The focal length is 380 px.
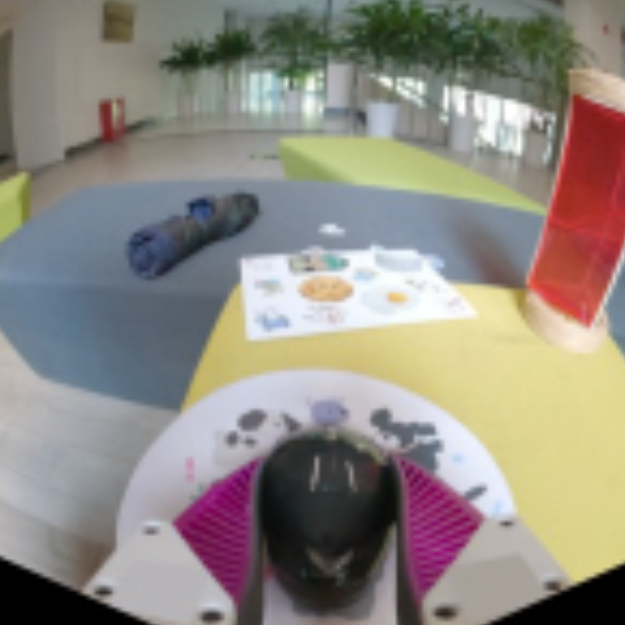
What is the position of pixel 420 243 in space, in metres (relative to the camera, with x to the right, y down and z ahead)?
(0.169, -0.109, 0.570)

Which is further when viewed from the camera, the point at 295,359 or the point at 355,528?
the point at 295,359

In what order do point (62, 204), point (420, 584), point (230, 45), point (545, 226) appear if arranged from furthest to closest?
1. point (230, 45)
2. point (62, 204)
3. point (545, 226)
4. point (420, 584)

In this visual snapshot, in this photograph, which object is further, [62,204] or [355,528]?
[62,204]

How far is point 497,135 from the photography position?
400.2 cm

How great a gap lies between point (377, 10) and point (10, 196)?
3.492 meters

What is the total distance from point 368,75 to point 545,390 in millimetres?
5252

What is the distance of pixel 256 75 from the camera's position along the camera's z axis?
512.7 centimetres

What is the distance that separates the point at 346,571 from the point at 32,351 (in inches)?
33.78

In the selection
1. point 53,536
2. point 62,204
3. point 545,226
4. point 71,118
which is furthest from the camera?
point 71,118

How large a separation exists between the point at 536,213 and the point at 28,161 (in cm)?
541.7

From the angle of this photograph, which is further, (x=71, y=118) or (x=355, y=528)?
(x=71, y=118)

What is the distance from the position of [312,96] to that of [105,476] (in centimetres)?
588.8

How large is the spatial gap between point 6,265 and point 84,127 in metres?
4.686

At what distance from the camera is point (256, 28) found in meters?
5.040

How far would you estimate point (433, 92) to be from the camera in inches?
156.24

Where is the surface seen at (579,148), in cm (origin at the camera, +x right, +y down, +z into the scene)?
(22.7, -14.1, 23.7)

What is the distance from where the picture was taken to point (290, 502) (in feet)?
0.393

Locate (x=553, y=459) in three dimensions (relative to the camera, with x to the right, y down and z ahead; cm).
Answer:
(16.5, 10.0, 20.5)

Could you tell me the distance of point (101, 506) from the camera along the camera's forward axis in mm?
546

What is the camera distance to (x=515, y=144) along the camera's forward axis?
12.978ft

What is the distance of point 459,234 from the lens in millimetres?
609

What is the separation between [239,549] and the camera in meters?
0.087
